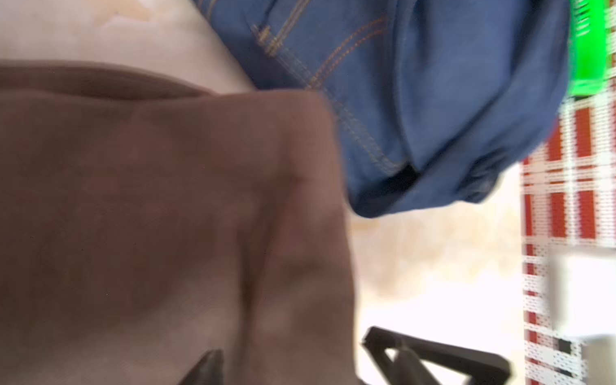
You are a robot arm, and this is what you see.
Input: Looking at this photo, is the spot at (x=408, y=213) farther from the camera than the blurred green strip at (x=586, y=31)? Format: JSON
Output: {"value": false}
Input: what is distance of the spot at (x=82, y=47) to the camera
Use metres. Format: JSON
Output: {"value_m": 0.150}
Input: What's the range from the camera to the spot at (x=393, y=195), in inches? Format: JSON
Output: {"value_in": 8.1}
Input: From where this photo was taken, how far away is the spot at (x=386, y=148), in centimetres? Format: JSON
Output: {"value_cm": 19.4}
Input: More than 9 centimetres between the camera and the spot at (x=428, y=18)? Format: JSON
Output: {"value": true}
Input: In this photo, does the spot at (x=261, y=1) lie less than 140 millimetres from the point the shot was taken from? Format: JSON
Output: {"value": false}
